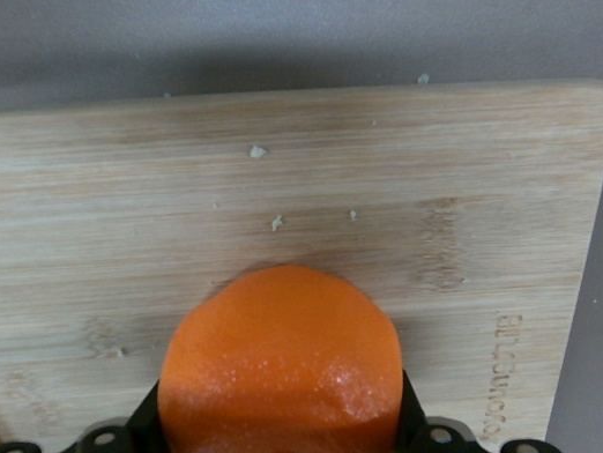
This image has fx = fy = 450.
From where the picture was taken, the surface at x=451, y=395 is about 18 cm away.
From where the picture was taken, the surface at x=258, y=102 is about 13 cm away.
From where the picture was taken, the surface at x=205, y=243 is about 15 cm away.
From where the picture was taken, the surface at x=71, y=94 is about 14 cm away.
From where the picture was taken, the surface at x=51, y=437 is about 18 cm away.
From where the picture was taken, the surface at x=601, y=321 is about 19 cm away.
